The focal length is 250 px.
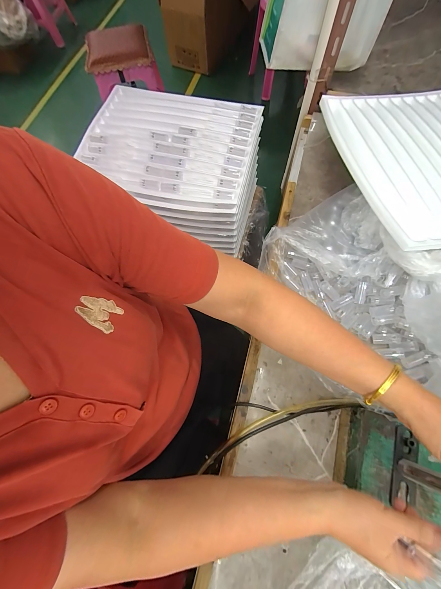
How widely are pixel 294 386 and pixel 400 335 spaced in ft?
0.665

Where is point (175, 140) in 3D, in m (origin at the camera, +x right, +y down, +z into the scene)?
(-0.103, -0.351, 0.567)

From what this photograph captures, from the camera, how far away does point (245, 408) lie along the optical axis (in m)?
0.399

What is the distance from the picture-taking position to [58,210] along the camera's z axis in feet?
0.561

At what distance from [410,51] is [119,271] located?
107.1 cm

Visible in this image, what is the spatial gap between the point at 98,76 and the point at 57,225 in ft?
4.662

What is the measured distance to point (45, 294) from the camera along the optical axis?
18.8 cm

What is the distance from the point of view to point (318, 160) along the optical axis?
0.609 meters

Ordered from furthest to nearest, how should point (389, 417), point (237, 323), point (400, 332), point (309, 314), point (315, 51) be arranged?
point (315, 51) → point (400, 332) → point (389, 417) → point (237, 323) → point (309, 314)

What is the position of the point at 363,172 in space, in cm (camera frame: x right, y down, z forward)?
(25.8, -21.9, 44.7)

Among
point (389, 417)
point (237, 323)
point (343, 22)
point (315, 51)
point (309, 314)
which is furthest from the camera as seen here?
point (315, 51)

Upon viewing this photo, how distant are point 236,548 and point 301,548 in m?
0.164

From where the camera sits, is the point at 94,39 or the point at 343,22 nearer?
the point at 343,22

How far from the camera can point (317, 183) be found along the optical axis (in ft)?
1.922

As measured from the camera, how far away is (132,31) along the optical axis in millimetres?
1170

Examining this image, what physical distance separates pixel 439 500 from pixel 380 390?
0.734ft

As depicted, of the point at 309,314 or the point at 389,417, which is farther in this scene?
the point at 389,417

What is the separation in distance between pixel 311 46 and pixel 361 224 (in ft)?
1.400

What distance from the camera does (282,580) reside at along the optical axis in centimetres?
34.2

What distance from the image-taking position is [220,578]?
34.6 cm

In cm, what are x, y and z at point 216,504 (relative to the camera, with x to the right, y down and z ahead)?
(-0.4, 23.8, 28.2)

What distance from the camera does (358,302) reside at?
45.7 centimetres

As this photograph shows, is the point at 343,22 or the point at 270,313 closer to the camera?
the point at 270,313
